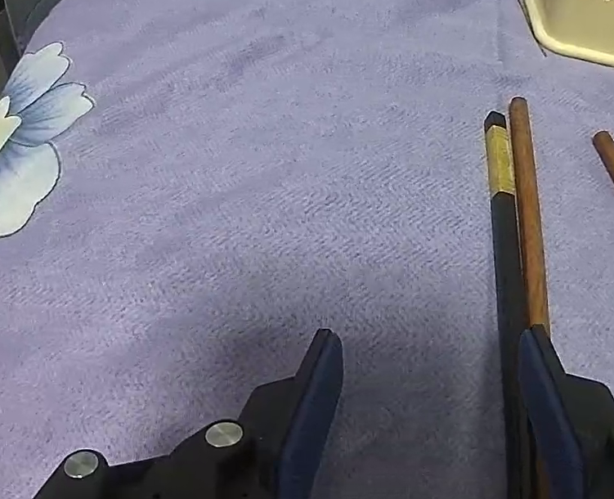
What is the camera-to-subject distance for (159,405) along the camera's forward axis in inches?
5.05

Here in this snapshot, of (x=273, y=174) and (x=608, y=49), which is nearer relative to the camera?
(x=273, y=174)

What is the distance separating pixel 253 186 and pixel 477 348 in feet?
0.286

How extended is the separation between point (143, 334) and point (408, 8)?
19.0 cm

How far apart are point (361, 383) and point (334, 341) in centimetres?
2.0

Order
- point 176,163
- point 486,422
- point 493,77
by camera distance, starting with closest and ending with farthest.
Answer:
1. point 486,422
2. point 176,163
3. point 493,77

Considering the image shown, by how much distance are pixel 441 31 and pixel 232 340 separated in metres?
0.169

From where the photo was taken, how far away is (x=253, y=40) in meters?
0.208

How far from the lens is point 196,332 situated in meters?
0.139

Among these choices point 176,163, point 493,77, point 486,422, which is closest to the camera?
point 486,422

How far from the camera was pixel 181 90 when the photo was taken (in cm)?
19.1

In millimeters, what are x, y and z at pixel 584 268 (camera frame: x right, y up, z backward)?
(90, -8, -147)

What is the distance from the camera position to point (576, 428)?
0.075 metres

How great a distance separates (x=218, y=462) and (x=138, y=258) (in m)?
0.088

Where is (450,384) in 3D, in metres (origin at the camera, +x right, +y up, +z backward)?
(0.038, -0.037, -0.129)

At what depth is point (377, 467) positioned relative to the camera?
0.119 meters

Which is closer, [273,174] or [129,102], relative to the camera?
[273,174]

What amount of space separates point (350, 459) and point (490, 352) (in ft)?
0.165

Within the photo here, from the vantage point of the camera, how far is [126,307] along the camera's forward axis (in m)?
0.143

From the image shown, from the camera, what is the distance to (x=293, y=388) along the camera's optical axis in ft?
0.324

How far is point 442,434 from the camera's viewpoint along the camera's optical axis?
0.402 feet

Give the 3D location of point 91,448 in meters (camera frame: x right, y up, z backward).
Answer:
(-0.062, -0.054, -0.122)

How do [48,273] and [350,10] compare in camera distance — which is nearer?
[48,273]
